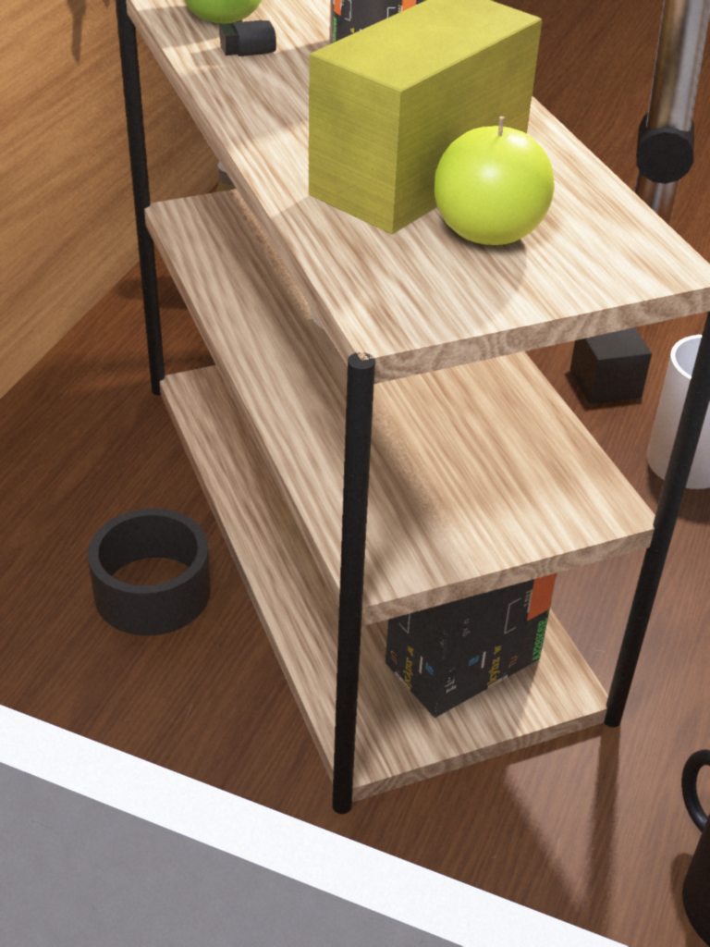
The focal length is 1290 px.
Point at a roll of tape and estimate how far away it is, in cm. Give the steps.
Location: (145, 543)
Endpoints: (144, 508), (155, 635)
Size in the image = √((155 - 144)² + (635 - 508)²) = 127 px
Actual size ≈ 10.3 cm
Depth = focal length × actual size / size in the image = 1290 × 10.3 / 127 = 104.6 cm
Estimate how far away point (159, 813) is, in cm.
42.6
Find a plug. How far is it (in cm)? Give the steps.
Location: (248, 38)
Endpoints: (220, 41), (276, 35)
Size in the image = √((276 - 220)² + (41 - 35)²) = 56 px
Actual size ≈ 3.7 cm
Depth = focal length × actual size / size in the image = 1290 × 3.7 / 56 = 85.2 cm
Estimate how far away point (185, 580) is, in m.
0.974
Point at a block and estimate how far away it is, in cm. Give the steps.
Location: (611, 365)
Endpoints: (572, 371), (650, 360)
Size in the image = √((650 - 572)² + (371 - 360)²) = 79 px
Actual size ≈ 7.8 cm
Depth = focal length × actual size / size in the image = 1290 × 7.8 / 79 = 127.4 cm
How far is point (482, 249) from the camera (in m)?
0.711
